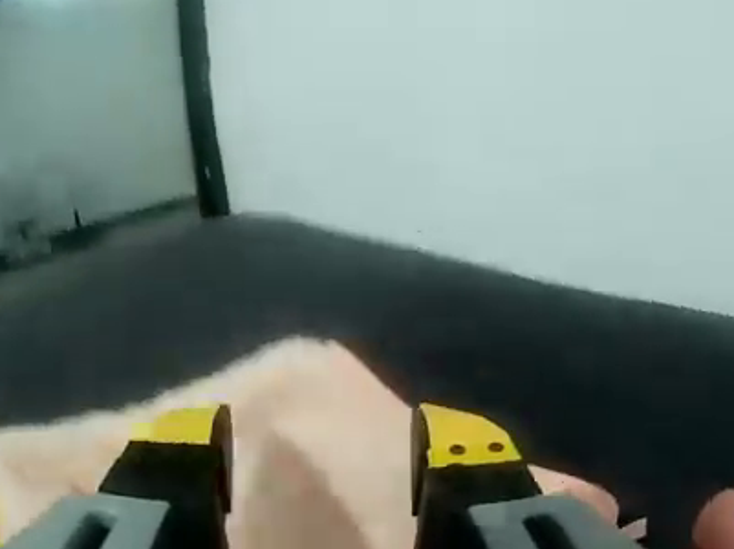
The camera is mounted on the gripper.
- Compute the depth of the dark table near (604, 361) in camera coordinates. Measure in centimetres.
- Its depth is about 23.7 centimetres.
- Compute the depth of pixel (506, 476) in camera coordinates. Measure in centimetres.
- Its depth is about 7.4 centimetres.
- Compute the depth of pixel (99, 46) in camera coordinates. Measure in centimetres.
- Its depth is about 50.1 centimetres.
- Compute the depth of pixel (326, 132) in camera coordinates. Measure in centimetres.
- Its depth is about 51.6 centimetres.
